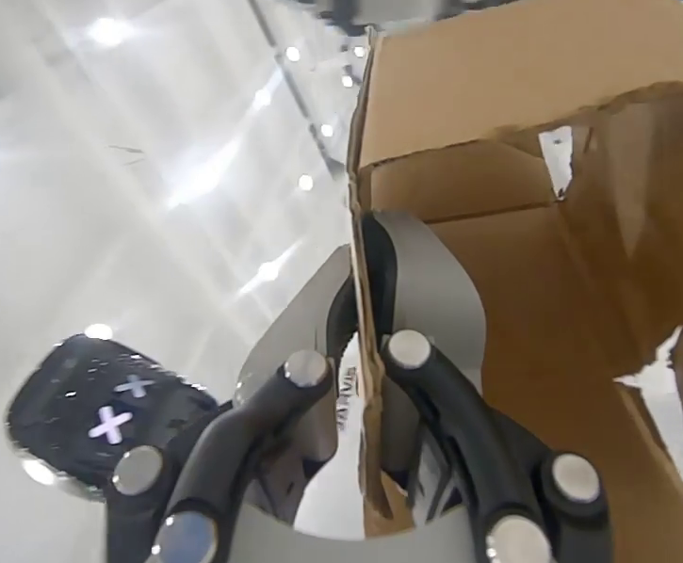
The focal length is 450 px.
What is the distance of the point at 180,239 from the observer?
409.6cm

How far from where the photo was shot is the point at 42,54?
335.3 cm

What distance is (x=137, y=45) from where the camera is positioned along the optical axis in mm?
3889

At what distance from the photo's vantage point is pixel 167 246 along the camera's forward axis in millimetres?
4017

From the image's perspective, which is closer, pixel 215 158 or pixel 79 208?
pixel 79 208

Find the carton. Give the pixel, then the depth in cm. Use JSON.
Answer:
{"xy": [577, 76], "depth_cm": 9.0}

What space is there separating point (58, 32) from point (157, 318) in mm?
2509

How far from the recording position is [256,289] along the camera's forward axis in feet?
15.559

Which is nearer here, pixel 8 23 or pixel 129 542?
pixel 129 542

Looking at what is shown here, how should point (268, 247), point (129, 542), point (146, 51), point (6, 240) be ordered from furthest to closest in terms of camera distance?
point (268, 247) → point (146, 51) → point (6, 240) → point (129, 542)

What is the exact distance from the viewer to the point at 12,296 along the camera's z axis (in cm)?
315.7

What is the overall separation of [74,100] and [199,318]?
2139 millimetres

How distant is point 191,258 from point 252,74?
7.645 ft

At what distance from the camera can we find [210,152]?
4.413 metres

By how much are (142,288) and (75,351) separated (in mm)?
3554

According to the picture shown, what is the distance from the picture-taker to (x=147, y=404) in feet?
1.693

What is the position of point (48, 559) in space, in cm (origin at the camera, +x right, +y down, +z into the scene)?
(-201.9, 194.1, 314.8)

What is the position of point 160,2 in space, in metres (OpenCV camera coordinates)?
(-1.740, -2.729, 4.112)
